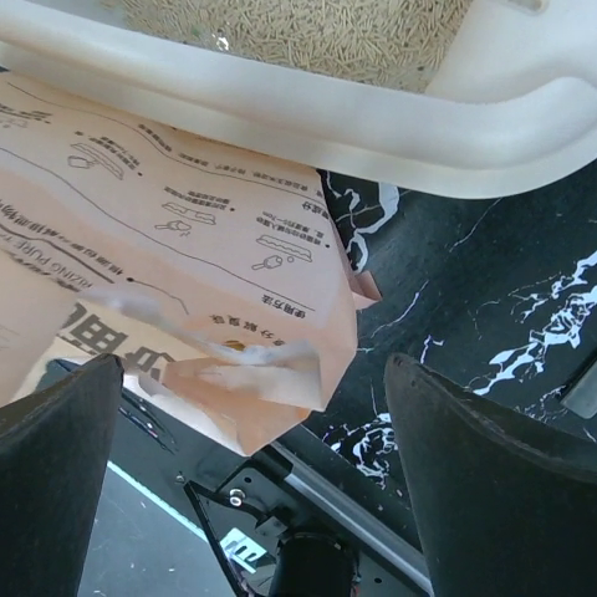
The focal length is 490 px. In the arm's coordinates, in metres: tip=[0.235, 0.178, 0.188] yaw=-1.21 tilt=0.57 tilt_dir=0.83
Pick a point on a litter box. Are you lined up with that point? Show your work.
Litter box: pixel (542, 81)
Spot straight below the gripper: (295, 300)
Offset right in the image ≈ 0.083 m
Offset up in the image ≈ 0.083 m
Image right, in the arm's axes = (cos(yaw), sin(yaw)) = (cos(-1.21), sin(-1.21)) = (0.353, -0.936)
Image up, in the arm's axes = (-sin(yaw), cos(yaw)) = (0.936, 0.353)
Move = offset right × image right + offset up × image up = 0.083 × (0.353, -0.936) + 0.083 × (0.936, 0.353) = (0.107, -0.048) m
New position = tip + move = (0.235, 0.178) + (0.107, -0.048) = (0.342, 0.130) m
Length of the move = √(0.107² + (-0.048)²) = 0.117 m
Lined up (within 0.02 m)? 0.117 ≥ 0.02, so no
